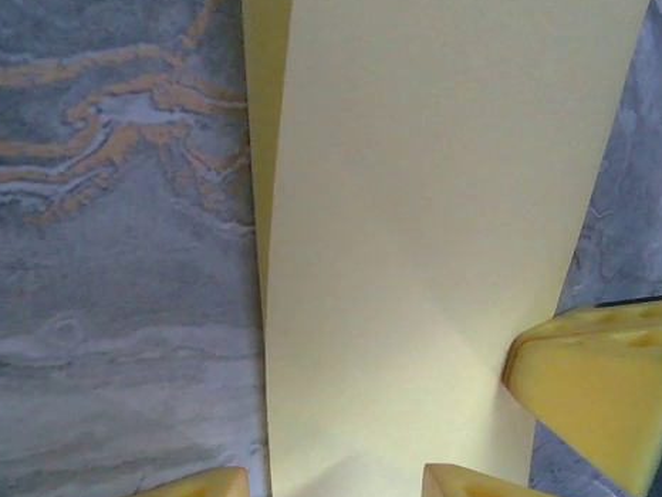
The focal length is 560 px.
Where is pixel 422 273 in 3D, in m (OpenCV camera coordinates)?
(0.018, 0.005, 0.110)

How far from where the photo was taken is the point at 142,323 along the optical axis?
72mm

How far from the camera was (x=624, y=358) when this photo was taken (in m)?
0.124

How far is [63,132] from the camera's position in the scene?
2.39 inches

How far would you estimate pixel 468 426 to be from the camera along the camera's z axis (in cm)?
13.9

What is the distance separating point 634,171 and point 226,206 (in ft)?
0.477

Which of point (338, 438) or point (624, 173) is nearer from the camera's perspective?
point (338, 438)

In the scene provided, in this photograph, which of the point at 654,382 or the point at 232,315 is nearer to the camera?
the point at 232,315

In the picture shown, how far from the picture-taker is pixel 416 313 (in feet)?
0.366

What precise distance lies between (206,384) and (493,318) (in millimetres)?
78

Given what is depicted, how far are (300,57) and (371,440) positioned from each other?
7.5 centimetres

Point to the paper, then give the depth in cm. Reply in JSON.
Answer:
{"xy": [432, 216], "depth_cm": 10.7}

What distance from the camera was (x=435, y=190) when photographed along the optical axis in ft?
0.347

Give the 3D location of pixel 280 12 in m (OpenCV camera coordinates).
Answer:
(-0.007, -0.031, 0.075)

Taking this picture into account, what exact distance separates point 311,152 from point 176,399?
0.134 ft

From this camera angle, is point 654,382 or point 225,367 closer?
point 225,367

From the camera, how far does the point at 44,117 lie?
0.194ft

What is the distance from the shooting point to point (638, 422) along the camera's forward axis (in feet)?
0.395
